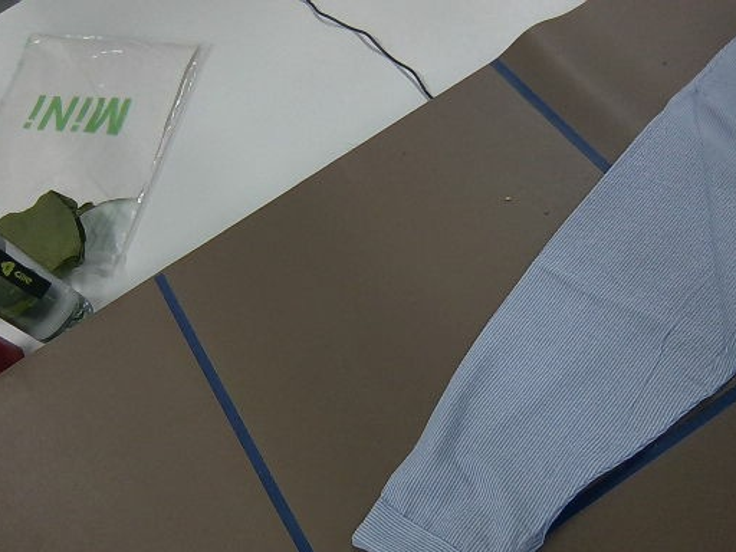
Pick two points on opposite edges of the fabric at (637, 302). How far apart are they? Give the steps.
Physical size ~ 18.9 cm
Edge pixels: (562, 225), (720, 387)
Size in the image = sqrt((720 - 562)**2 + (387 - 225)**2) = 226 px
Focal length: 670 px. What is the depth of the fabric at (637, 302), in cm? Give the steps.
Depth = focal length * physical size / size in the image = 670 * 18.9 / 226 = 56.0 cm
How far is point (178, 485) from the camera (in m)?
0.564
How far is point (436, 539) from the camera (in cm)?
49.7
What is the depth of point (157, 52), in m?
0.926
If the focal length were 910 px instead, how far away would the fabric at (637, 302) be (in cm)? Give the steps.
Depth = focal length * physical size / size in the image = 910 * 18.9 / 226 = 76.1 cm
